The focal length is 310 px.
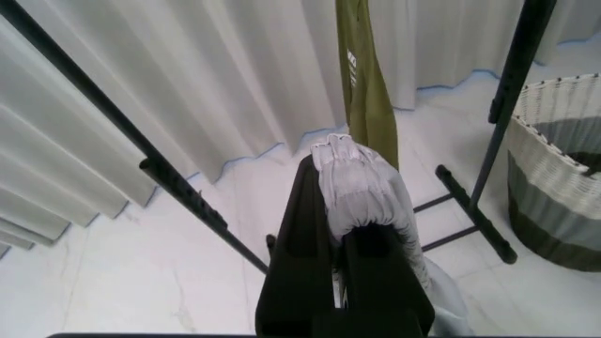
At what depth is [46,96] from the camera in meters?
1.05

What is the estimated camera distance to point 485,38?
1.27 m

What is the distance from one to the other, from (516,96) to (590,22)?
1131 millimetres

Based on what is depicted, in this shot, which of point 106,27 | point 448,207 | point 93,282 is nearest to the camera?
point 106,27

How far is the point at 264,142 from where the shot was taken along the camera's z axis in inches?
56.65

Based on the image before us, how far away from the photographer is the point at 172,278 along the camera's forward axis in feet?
4.00

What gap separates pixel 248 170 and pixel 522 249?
3.594ft

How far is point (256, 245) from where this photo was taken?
120.3cm

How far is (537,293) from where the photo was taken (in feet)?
2.84

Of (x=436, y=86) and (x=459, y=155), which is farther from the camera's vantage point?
(x=436, y=86)

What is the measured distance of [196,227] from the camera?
1.33m

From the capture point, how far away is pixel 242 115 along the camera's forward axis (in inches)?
50.85

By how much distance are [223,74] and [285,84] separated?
23.8cm

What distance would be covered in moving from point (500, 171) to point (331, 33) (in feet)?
2.61

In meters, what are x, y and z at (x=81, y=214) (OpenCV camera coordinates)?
(-1.046, 0.215, 1.480)

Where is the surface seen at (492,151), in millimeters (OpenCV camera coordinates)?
(513, -49, 789)

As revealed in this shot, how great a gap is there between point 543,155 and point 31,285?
6.528ft

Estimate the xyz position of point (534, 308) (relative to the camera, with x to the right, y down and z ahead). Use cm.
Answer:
(67.1, 38.8, 84.7)

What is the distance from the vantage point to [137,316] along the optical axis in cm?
116.4

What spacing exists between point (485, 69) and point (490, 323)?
110.0 cm

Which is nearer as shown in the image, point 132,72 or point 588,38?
point 132,72

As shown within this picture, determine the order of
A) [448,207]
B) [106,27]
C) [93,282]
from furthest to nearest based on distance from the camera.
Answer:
[93,282]
[448,207]
[106,27]

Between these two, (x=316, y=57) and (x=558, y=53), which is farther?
(x=558, y=53)
